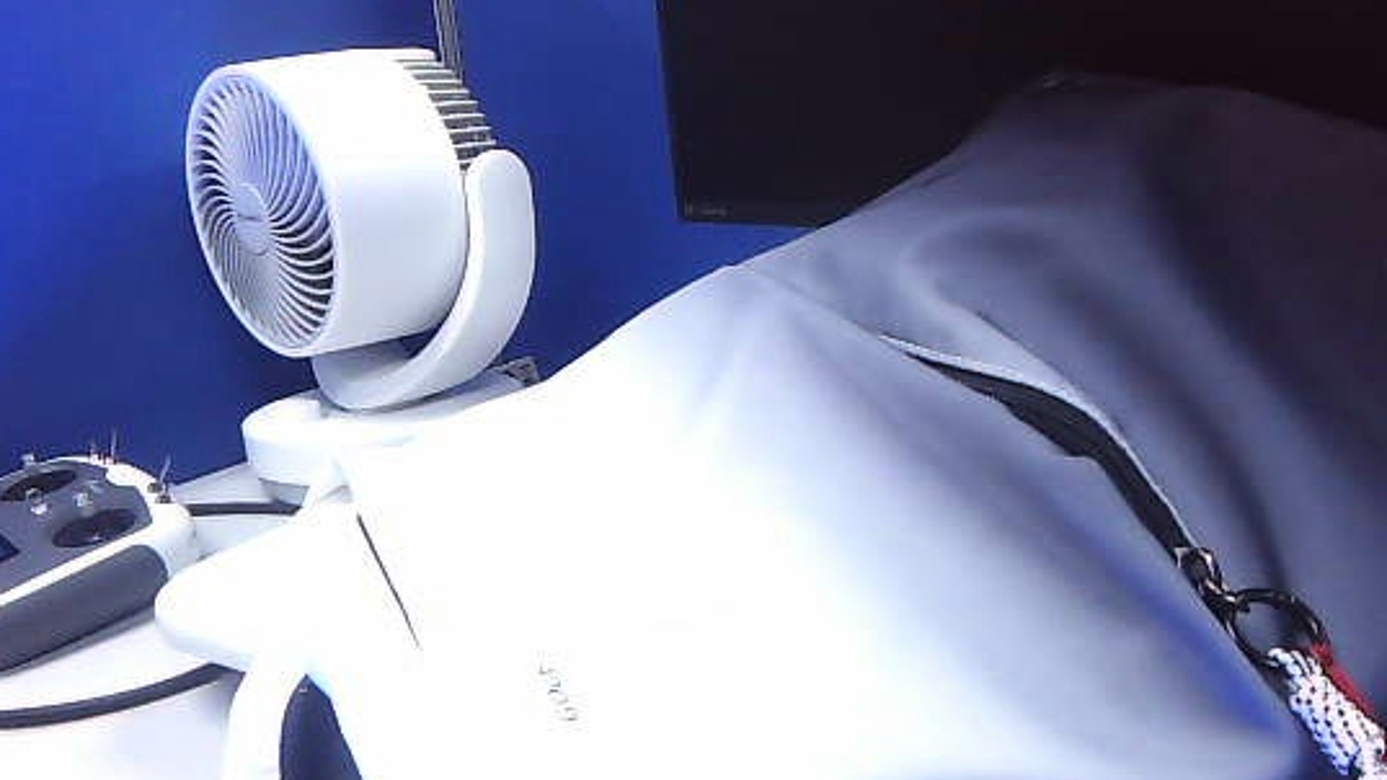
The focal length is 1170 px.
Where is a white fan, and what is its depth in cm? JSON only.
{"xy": [360, 207], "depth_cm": 73.7}
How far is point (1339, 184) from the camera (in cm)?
36.1
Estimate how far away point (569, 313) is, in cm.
104.9
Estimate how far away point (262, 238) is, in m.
0.798
